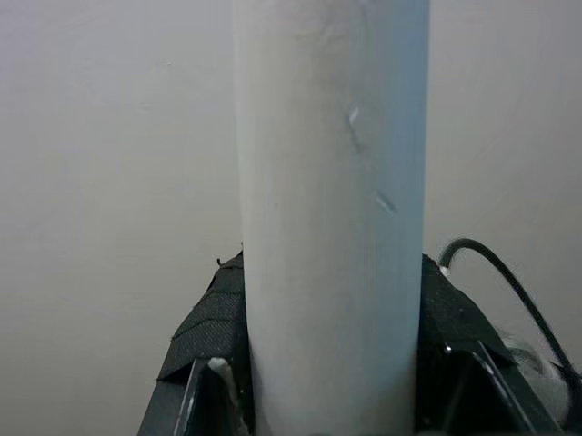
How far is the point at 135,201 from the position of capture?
0.323 meters

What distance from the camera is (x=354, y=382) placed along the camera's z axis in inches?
2.42

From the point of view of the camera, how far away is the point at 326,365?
61mm

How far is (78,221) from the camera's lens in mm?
317

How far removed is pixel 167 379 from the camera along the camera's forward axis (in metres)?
0.060

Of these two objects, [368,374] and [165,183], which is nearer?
[368,374]

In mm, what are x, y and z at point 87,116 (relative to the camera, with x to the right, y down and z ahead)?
(-163, -85, 294)

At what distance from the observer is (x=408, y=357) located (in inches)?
2.56

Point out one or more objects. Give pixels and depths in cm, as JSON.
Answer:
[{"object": "leg", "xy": [332, 226], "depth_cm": 5.7}]

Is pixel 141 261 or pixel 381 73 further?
pixel 141 261

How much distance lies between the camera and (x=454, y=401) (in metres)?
0.062

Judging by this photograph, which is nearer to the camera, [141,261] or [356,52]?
[356,52]

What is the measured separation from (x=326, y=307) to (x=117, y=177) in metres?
0.302

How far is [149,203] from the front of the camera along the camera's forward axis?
0.327m

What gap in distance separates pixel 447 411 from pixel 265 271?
3.9cm

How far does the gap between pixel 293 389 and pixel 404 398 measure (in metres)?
0.020

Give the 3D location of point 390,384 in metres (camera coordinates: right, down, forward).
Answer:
(0.017, 0.028, 0.064)
